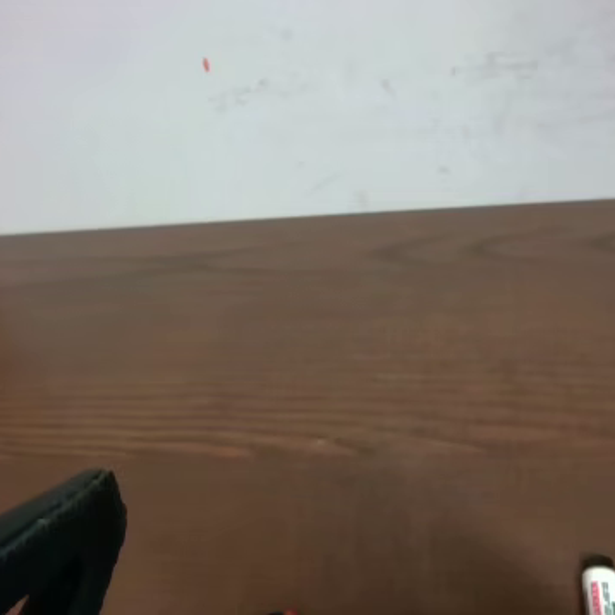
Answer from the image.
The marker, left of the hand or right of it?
Right.

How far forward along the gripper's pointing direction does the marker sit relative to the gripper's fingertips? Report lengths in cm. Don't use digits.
Nine centimetres.

